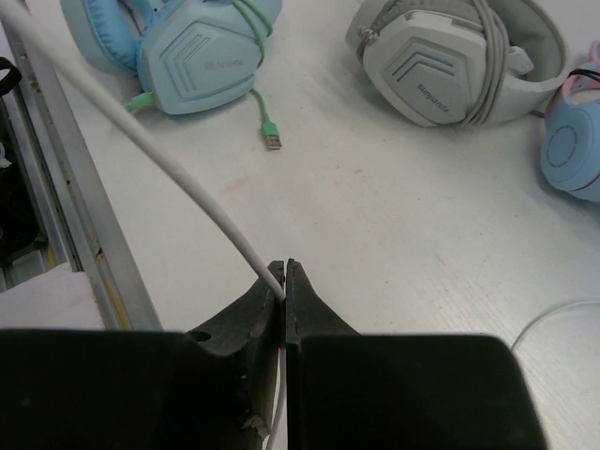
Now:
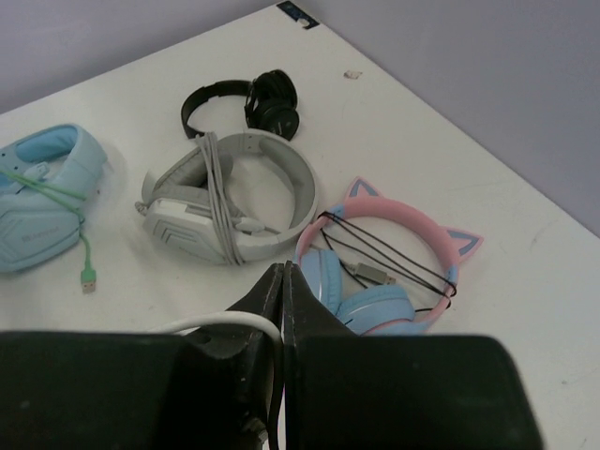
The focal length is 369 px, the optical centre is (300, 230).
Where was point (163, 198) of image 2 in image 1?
[416, 10]
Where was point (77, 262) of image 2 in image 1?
[249, 116]
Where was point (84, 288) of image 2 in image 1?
[269, 143]
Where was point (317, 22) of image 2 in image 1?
out of view
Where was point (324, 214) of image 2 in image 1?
[579, 72]
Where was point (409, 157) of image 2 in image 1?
out of view
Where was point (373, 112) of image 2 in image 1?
out of view
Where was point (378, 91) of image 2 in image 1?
out of view
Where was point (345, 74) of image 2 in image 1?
out of view
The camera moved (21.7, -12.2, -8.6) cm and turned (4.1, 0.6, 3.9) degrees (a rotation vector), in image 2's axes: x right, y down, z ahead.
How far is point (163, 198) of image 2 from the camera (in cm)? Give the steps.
In image 1: (416, 10)
Lens distortion: small
Without the rotation = (416, 10) rotated by (-4.1, -0.6, -3.9) degrees = (394, 38)
Parallax in x = 394 - 163 = 231 px
Pixels from centre = 394 - 300 = 94 px
Depth = (focal length * move right - pixels from centre * move ahead) / parallax = (369 * 21.7 - 94 * (-8.6)) / 231 = (8007.3 - (-808.4)) / 231 = 8815.7 / 231 = 38.2 cm
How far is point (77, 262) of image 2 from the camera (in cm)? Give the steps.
In image 1: (249, 116)
Lens distortion: small
Without the rotation = (249, 116) rotated by (-4.1, -0.6, -3.9) degrees = (239, 148)
Parallax in x = 239 - 77 = 162 px
Pixels from centre = 239 - 300 = -61 px
Depth = (focal length * move right - pixels from centre * move ahead) / parallax = (369 * 21.7 - (-61) * (-8.6)) / 162 = (8007.3 - 524.6) / 162 = 7482.7 / 162 = 46.2 cm
